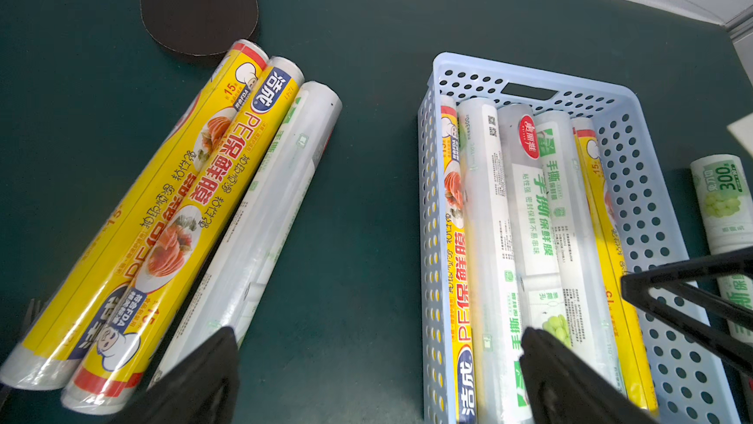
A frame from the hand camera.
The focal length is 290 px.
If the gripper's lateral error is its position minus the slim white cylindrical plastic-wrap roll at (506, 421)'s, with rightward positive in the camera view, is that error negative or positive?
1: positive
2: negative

2

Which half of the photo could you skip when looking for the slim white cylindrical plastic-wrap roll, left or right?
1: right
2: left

2

